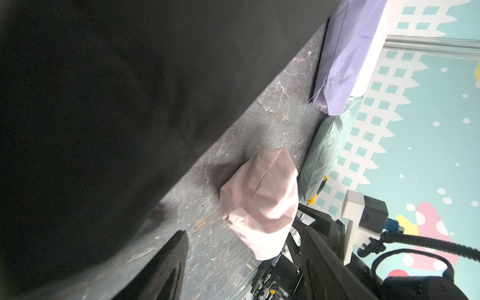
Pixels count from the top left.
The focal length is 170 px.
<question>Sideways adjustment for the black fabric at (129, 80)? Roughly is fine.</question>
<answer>Looks like 40mm to the left.</answer>
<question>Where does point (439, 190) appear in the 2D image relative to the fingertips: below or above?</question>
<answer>Point (439, 190) appears above the fingertips in the 2D image.</answer>
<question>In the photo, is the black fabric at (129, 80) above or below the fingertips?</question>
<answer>In the photo, the black fabric at (129, 80) is above the fingertips.</answer>
